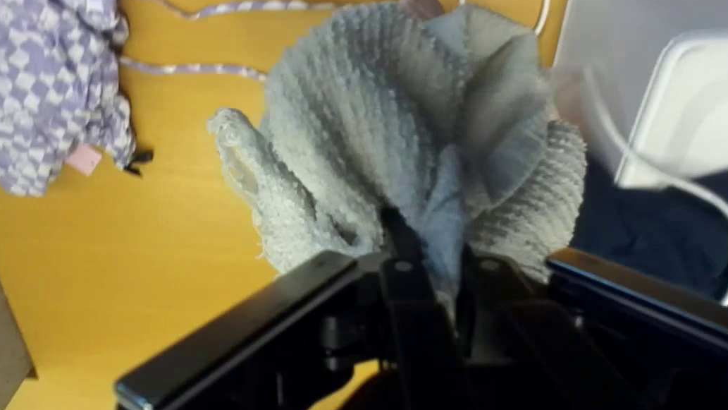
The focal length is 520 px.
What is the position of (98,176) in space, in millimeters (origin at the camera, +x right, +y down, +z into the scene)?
(-317, -34, 599)

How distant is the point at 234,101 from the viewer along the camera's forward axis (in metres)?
0.540

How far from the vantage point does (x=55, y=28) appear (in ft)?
1.550

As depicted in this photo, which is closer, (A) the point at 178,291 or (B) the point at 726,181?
(B) the point at 726,181

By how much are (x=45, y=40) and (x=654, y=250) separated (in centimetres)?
57.1

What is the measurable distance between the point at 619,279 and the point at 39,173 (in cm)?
60.3

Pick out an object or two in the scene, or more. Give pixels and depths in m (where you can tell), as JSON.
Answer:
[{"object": "grey cloth", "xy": [346, 107]}, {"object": "navy cloth", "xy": [649, 243], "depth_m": 0.423}, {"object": "white cord", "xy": [705, 197]}, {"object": "white ribbed box", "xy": [620, 9], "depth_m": 0.417}]

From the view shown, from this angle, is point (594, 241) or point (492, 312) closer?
point (492, 312)

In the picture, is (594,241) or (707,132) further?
(594,241)

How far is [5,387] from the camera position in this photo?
2.443 ft

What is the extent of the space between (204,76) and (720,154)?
457 mm

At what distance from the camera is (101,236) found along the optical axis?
0.647m

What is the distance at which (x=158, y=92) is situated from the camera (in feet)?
1.768

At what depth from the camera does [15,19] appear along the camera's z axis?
463 mm

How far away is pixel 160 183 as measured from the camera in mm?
600

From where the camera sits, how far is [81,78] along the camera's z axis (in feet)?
1.641

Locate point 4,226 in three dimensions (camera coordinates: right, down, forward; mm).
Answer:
(-466, 28, 645)

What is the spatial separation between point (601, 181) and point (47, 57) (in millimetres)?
513
